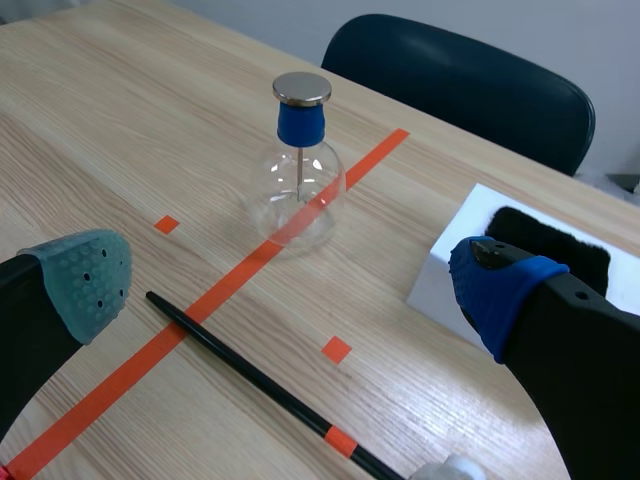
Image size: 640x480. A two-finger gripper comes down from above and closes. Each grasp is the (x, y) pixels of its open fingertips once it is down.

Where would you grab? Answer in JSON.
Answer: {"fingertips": [[256, 130], [340, 107]]}

